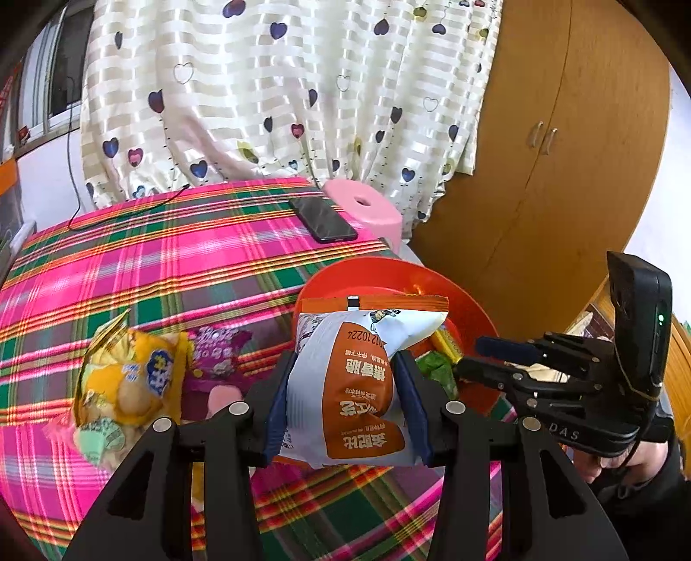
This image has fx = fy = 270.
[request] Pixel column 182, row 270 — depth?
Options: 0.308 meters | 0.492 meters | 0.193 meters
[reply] 0.308 meters
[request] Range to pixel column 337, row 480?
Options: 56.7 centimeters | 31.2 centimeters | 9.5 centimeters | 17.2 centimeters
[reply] 17.2 centimeters
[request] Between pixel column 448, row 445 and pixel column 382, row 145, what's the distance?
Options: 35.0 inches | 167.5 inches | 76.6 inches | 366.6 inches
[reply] 35.0 inches
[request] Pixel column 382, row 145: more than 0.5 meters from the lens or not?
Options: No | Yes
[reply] Yes
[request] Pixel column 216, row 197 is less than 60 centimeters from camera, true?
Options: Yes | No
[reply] Yes
